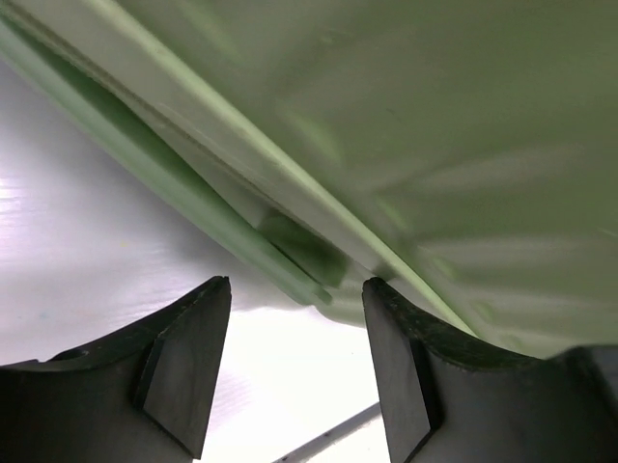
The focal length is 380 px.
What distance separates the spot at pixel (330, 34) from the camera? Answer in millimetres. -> About 78 mm.
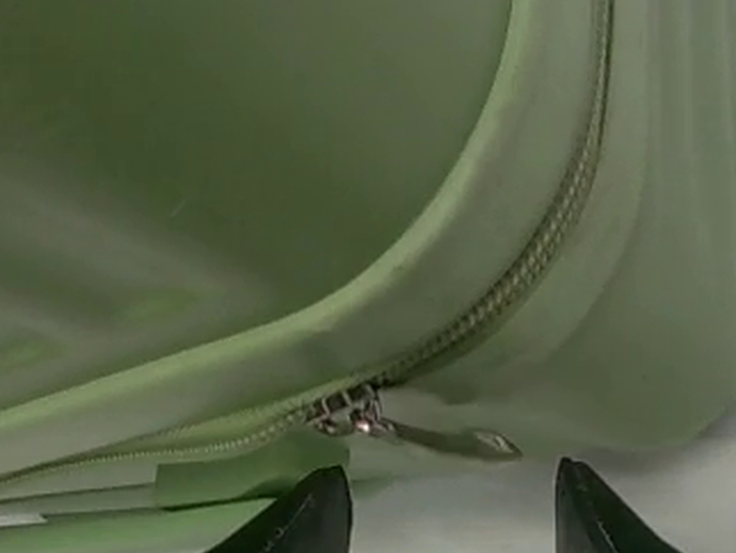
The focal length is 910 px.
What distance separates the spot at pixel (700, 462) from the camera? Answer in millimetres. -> About 234 mm.
